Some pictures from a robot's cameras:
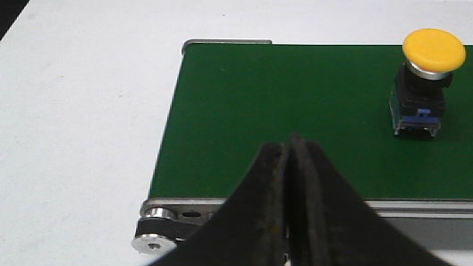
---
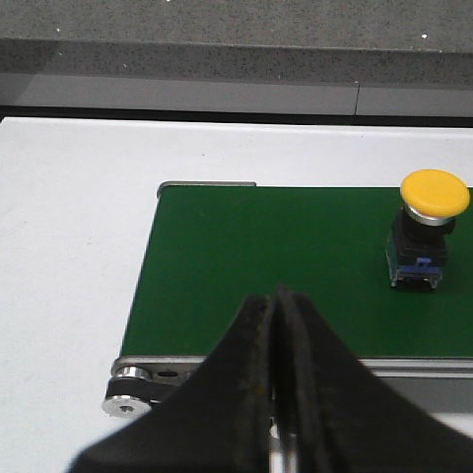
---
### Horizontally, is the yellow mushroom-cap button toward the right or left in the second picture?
right

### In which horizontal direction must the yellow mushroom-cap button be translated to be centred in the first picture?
left

